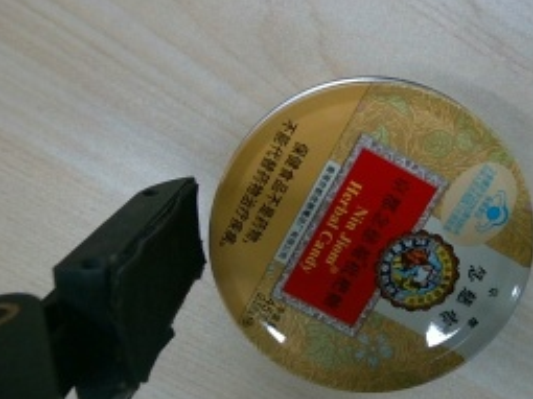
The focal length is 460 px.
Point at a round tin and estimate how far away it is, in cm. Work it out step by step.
Location: (371, 222)
Edges: (231, 165), (513, 306)
Span in pixels = √((513 - 231)² + (306 - 165)²) = 315 px
Actual span ≈ 6.8 cm
Distance = focal length · actual span / span in pixels = 460 · 6.8 / 315 = 9.9 cm
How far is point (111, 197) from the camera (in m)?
0.119
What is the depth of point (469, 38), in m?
0.112
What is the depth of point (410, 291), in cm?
9.8
